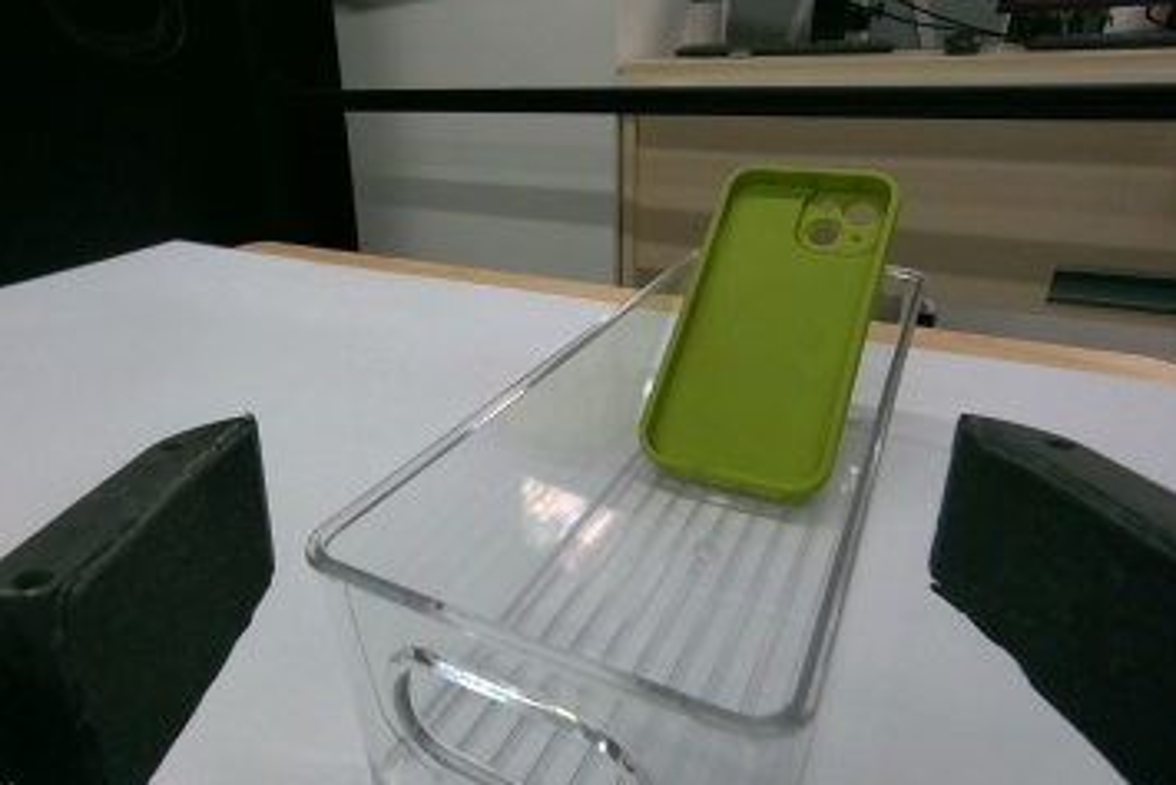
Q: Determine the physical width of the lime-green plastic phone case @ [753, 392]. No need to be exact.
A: 7 cm
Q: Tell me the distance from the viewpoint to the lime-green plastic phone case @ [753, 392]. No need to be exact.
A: 29 cm
